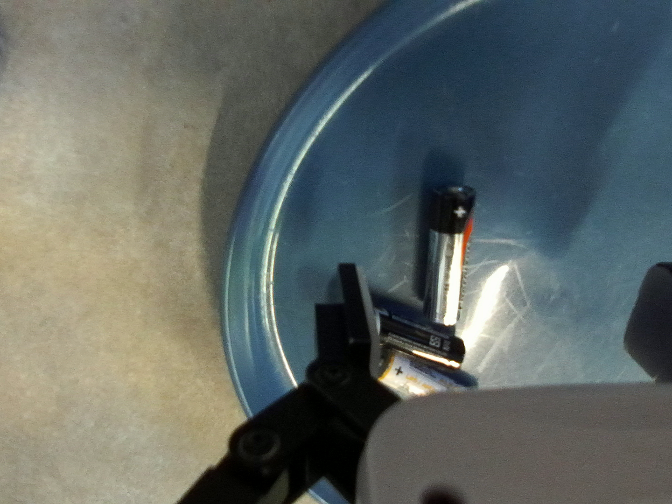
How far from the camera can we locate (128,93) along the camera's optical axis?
0.519 ft

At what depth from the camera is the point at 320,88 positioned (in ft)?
0.468

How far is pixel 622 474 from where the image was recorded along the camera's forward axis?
0.069m

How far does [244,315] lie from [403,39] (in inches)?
4.11

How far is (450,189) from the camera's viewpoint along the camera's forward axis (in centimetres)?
17.1

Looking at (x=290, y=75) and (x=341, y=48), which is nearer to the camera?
(x=341, y=48)

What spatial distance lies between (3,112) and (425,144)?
0.142 metres

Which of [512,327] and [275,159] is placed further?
[512,327]

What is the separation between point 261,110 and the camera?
6.42 inches

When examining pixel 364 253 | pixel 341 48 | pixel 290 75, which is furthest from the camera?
pixel 364 253

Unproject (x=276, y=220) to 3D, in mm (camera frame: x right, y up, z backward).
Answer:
(-21, 11, -172)

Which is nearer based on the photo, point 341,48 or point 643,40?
point 341,48

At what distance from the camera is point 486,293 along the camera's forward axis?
192 mm

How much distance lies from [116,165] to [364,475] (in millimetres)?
140

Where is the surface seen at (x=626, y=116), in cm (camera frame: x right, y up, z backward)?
(9.5, 4.4, -16.9)

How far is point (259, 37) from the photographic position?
0.154m

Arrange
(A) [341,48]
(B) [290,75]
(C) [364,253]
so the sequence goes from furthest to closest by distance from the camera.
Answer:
(C) [364,253]
(B) [290,75]
(A) [341,48]

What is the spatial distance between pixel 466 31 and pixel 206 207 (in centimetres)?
10.3

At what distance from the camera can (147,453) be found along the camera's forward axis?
0.220m

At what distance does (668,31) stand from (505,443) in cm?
15.1

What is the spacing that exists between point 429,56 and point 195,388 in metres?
0.158

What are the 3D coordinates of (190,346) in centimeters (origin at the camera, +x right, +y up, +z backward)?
(-6.0, -3.9, -19.8)

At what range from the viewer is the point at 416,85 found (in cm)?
16.1
